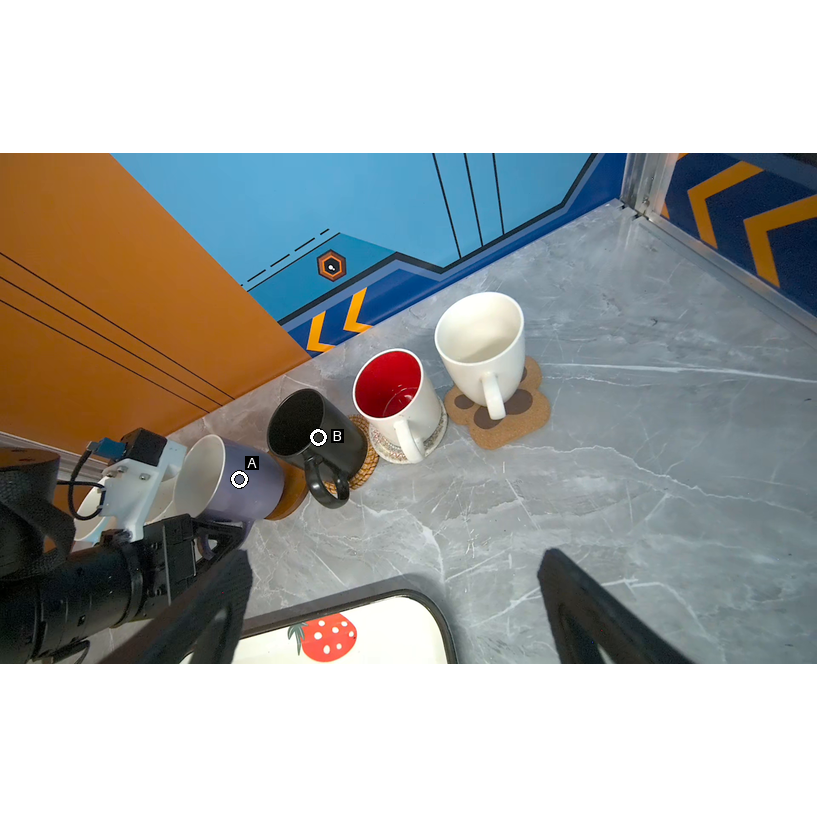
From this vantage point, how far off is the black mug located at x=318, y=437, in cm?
30.2
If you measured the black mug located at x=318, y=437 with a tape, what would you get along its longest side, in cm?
12.4
